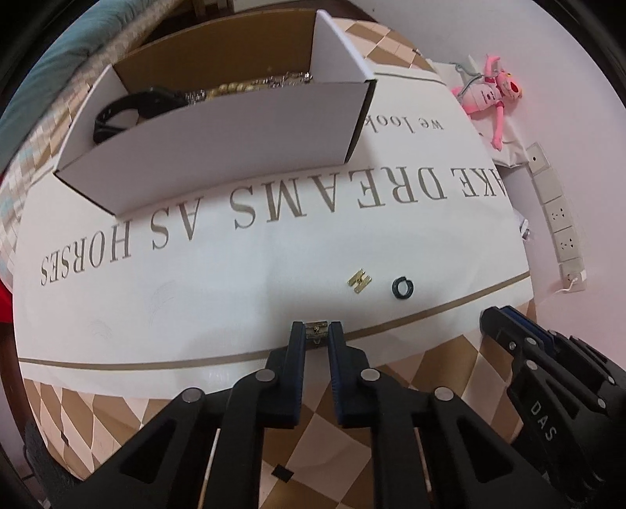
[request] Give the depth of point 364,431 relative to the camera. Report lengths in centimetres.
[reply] 12 centimetres
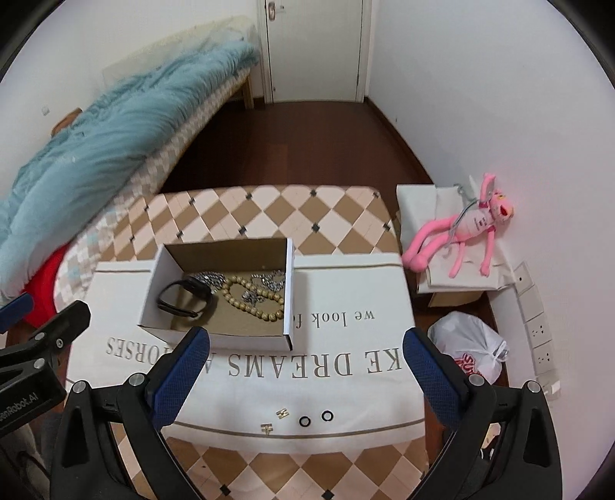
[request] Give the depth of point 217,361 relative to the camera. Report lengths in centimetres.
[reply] 26 centimetres
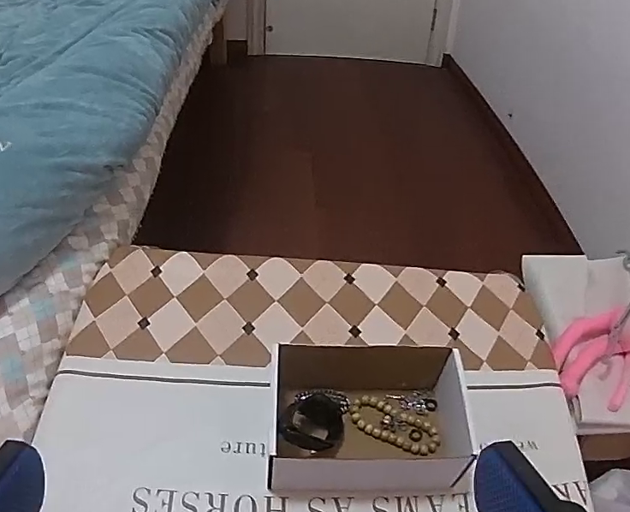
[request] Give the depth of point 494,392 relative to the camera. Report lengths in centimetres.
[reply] 54 centimetres
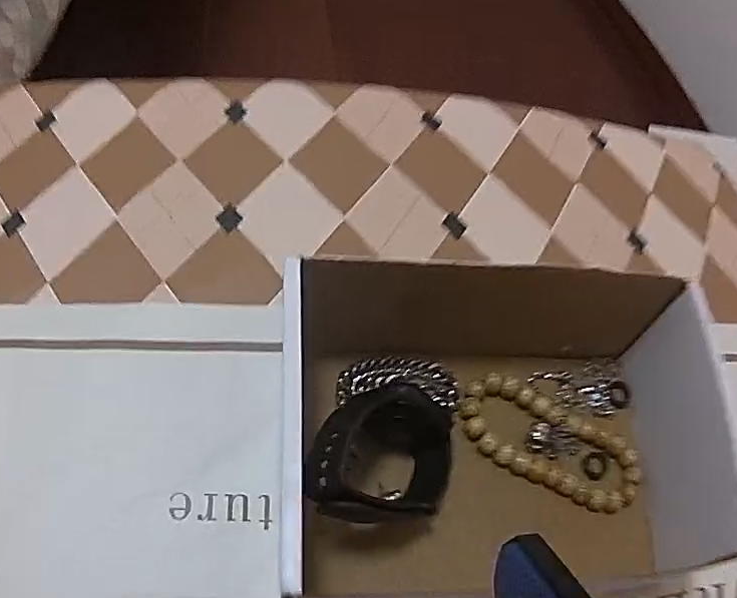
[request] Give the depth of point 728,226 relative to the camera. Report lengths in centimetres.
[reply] 38 centimetres
